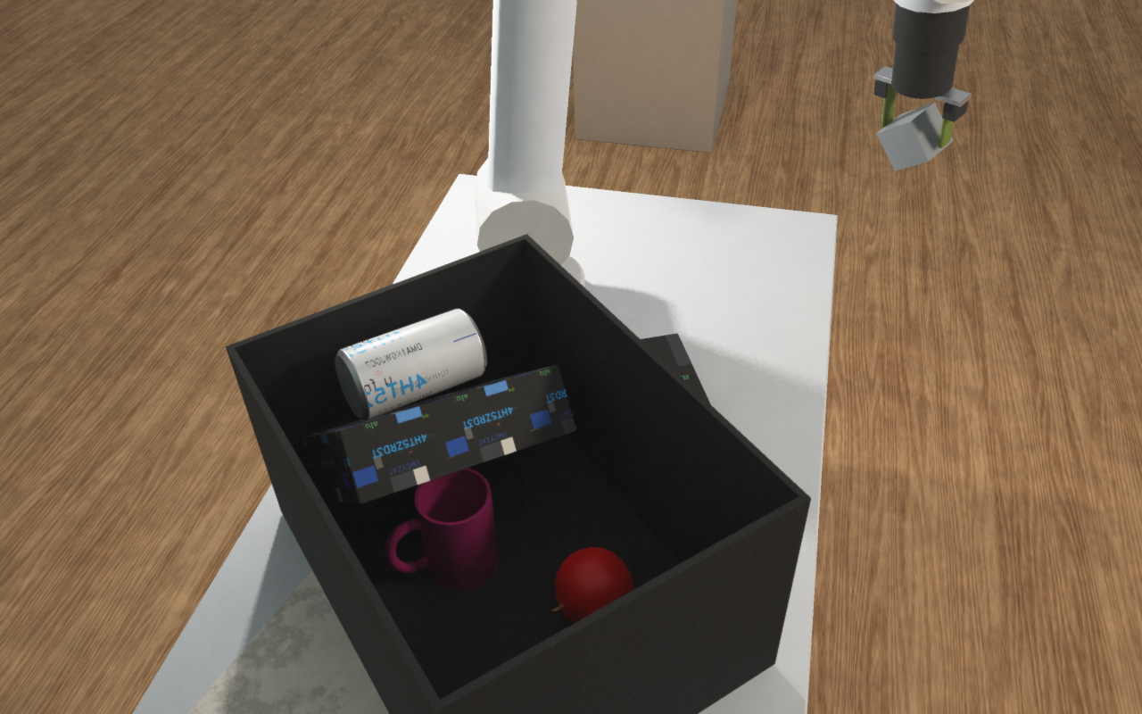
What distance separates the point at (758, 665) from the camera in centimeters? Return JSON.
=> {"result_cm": 83.0}
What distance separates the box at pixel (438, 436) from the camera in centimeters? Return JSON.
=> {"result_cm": 83.0}
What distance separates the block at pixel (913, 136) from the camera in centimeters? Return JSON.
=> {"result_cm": 110.7}
